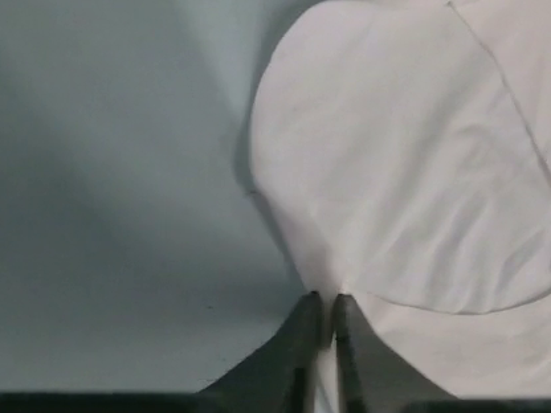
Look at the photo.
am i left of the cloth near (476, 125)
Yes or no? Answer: Yes
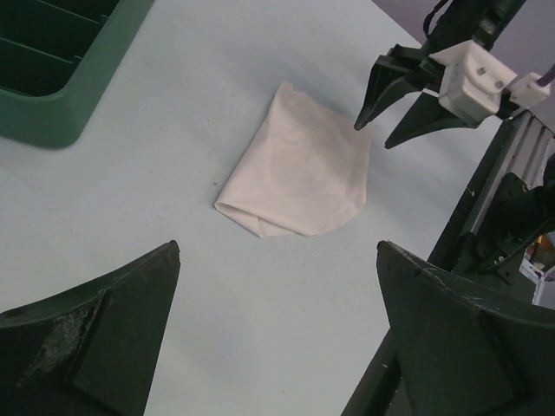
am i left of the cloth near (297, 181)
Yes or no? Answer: Yes
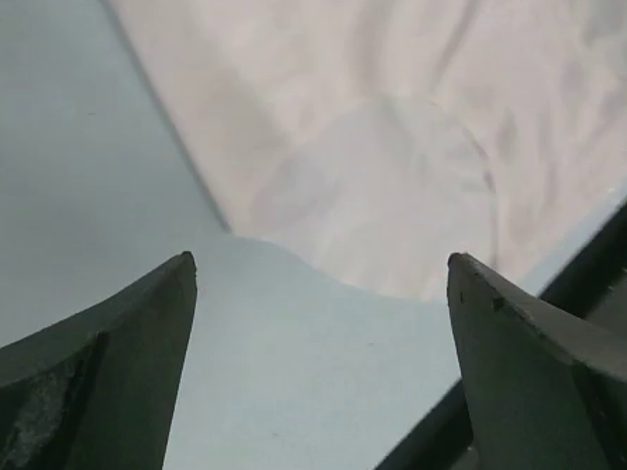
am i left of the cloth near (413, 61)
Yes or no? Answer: Yes
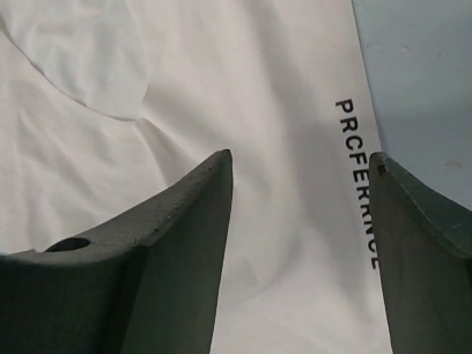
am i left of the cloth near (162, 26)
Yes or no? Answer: No
